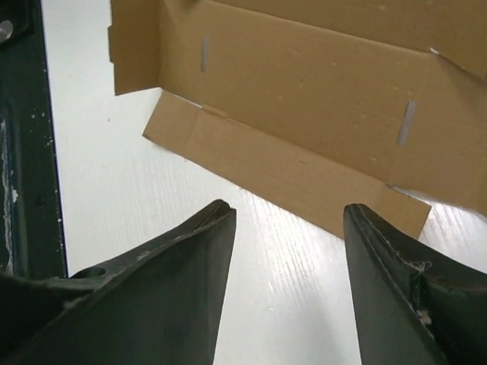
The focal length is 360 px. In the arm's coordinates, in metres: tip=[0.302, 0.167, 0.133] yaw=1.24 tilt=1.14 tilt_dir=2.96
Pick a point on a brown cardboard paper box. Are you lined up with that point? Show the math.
Brown cardboard paper box: pixel (339, 60)
Where the gripper would land if lowered straight down: (340, 229)
Error right in the image ≈ 0.011 m
Error up in the image ≈ 0.107 m
Image right, in the arm's axes = (cos(yaw), sin(yaw)) = (cos(1.24), sin(1.24)) = (0.325, 0.946)
Image up, in the arm's axes = (-sin(yaw), cos(yaw)) = (-0.946, 0.325)
Move = error right × image right + error up × image up = 0.011 × (0.325, 0.946) + 0.107 × (-0.946, 0.325) = (-0.098, 0.045) m
Goal = tip + move = (0.302, 0.167) + (-0.098, 0.045) = (0.204, 0.212) m
Length of the move = √((-0.098)² + 0.045²) = 0.108 m
Lined up (within 0.02 m)? 0.108 ≥ 0.02, so no
